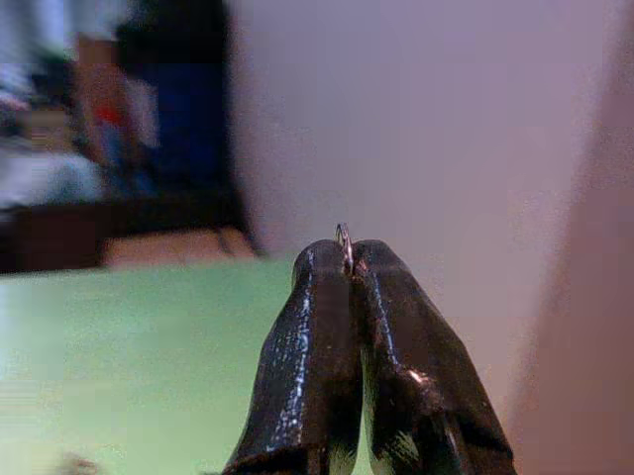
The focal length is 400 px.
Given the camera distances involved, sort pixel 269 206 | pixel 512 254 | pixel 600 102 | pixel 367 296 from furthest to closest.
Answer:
pixel 269 206 → pixel 512 254 → pixel 600 102 → pixel 367 296

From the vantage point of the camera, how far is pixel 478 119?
265 mm

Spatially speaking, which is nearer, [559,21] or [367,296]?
[367,296]

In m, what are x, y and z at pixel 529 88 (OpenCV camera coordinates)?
(0.121, -0.084, 0.227)

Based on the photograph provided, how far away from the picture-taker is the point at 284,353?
0.061 m

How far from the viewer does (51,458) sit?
303mm

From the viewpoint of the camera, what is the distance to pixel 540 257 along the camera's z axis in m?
0.233

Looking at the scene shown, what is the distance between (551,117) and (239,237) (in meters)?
0.806

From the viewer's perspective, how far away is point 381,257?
0.082 meters

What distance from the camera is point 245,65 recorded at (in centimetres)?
86.0

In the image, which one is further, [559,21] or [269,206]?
[269,206]

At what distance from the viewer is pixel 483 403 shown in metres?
0.060

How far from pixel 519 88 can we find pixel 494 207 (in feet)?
0.239

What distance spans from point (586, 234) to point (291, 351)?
0.209 metres

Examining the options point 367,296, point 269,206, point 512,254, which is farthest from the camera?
point 269,206

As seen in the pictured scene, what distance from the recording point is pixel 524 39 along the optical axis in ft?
0.743

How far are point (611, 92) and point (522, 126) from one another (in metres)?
0.049

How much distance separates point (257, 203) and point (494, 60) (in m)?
0.668

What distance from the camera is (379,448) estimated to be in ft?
0.215

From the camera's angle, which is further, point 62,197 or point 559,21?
point 62,197

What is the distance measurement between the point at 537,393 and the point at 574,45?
0.198 m

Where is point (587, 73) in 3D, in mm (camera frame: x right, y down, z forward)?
(133, -81, 197)

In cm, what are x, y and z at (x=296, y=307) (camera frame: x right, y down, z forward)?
(-0.4, 1.2, 6.9)
